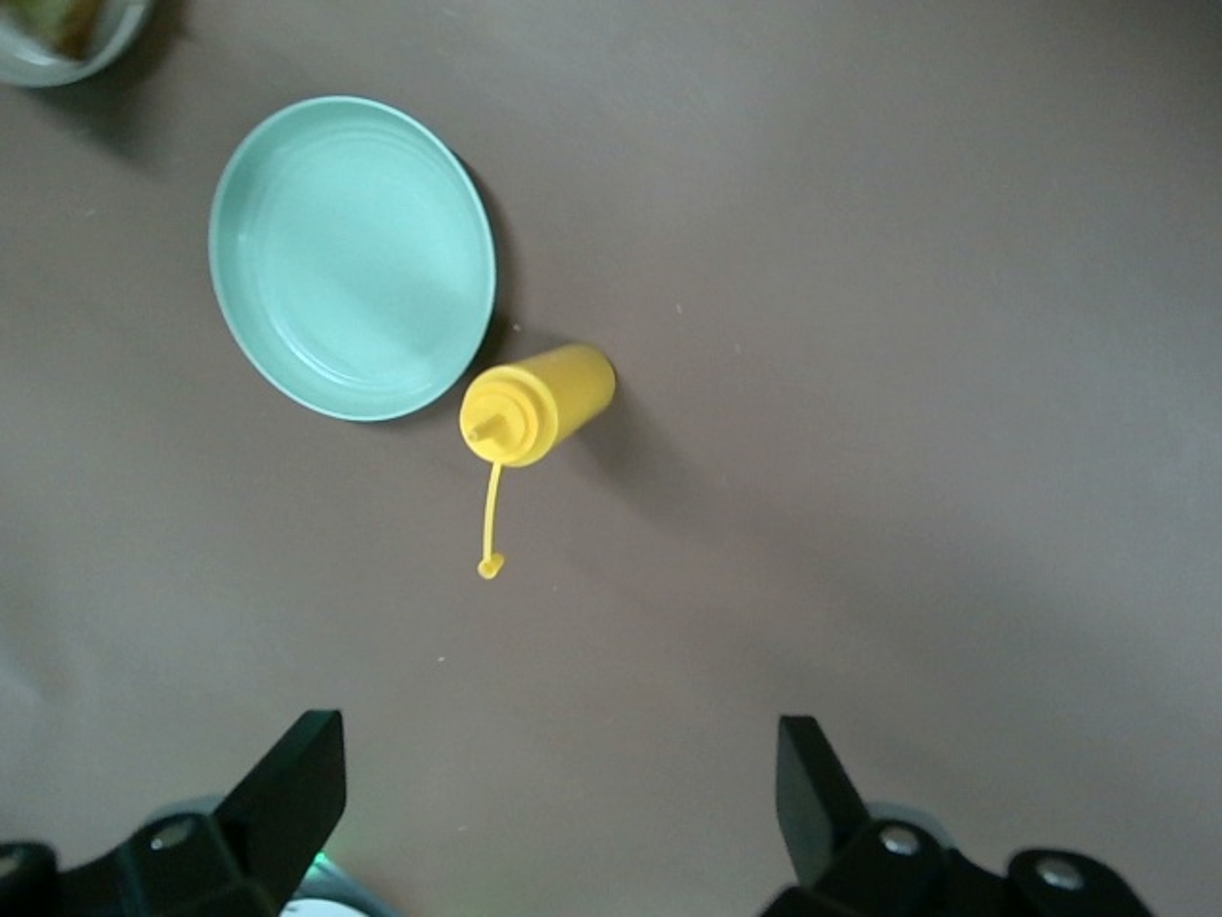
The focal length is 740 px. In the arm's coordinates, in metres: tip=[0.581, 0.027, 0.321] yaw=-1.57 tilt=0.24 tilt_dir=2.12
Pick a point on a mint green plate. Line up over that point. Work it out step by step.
Mint green plate: pixel (350, 237)
Spot straight below the gripper: (698, 436)
Gap right in the picture: about -0.229 m
Gap up in the picture: about 0.125 m
Picture right, in the arm's axes = (cos(yaw), sin(yaw)) = (cos(-1.57), sin(-1.57)) = (0.001, -1.000)
Picture up, in the arm's axes = (-sin(yaw), cos(yaw)) = (1.000, 0.001)
Move = gap right * picture right + gap up * picture up = -0.229 * (0.001, -1.000) + 0.125 * (1.000, 0.001) = (0.125, 0.229) m
Target = tip + move = (0.581, 0.027) + (0.125, 0.229) = (0.706, 0.256) m
Length of the move = sqrt(0.125^2 + 0.229^2) = 0.261 m
Lined up to begin with (within 0.02 m)? 0.261 >= 0.02, so no
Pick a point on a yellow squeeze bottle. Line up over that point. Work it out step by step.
Yellow squeeze bottle: pixel (524, 405)
Spot straight below the gripper: (698, 436)
Gap right in the picture: about -0.064 m
Gap up in the picture: about 0.043 m
Picture right, in the arm's axes = (cos(yaw), sin(yaw)) = (cos(-1.57), sin(-1.57)) = (0.001, -1.000)
Picture up, in the arm's axes = (-sin(yaw), cos(yaw)) = (1.000, 0.001)
Move = gap right * picture right + gap up * picture up = -0.064 * (0.001, -1.000) + 0.043 * (1.000, 0.001) = (0.043, 0.064) m
Target = tip + move = (0.581, 0.027) + (0.043, 0.064) = (0.624, 0.091) m
Length of the move = sqrt(0.043^2 + 0.064^2) = 0.077 m
Lined up to begin with (within 0.02 m)? 0.077 >= 0.02, so no
